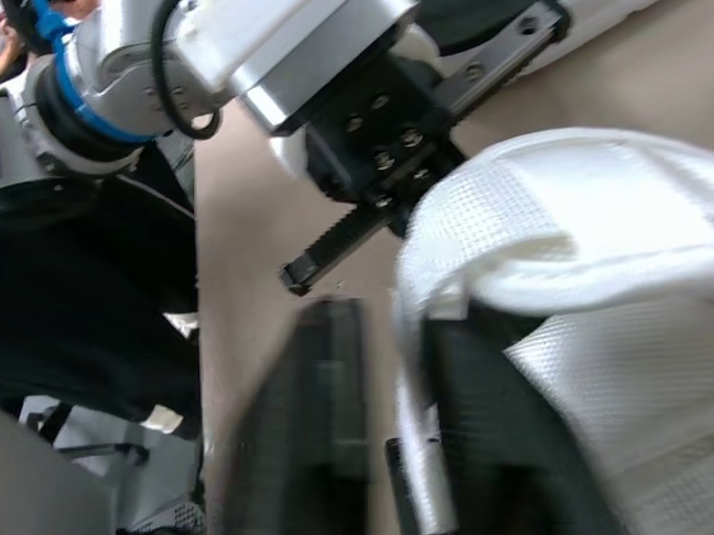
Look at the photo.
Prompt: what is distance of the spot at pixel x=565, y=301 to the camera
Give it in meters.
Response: 0.075

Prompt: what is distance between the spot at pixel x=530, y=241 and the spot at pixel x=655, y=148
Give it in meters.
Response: 0.036

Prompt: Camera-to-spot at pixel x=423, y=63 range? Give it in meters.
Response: 0.155

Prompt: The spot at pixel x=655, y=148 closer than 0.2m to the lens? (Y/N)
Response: Y.

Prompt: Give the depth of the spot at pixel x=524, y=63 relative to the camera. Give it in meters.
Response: 0.145

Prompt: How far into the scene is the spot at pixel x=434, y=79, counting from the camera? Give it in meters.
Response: 0.153

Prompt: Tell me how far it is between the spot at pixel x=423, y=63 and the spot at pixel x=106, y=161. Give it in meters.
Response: 0.193

